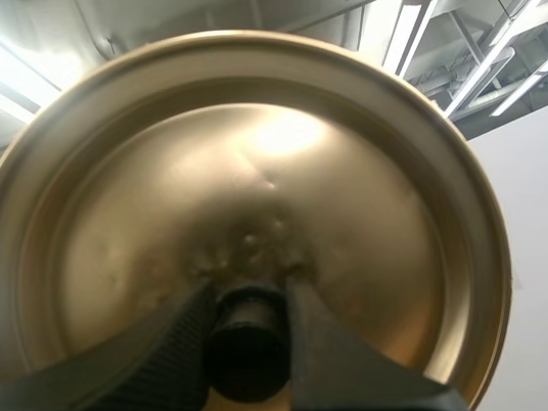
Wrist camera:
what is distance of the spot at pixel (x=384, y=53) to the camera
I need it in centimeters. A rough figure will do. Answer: 249 centimeters.
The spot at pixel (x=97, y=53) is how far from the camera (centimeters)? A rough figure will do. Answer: About 188 centimeters.
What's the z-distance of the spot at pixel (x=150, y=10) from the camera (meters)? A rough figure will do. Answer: Depth: 1.78 meters.
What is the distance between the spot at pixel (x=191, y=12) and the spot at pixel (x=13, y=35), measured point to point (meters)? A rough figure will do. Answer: About 0.76 meters, straight-line.
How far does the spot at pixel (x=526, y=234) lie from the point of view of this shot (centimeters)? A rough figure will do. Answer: It's roughly 42 centimeters from the lens.
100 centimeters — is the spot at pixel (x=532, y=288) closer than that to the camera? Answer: Yes.
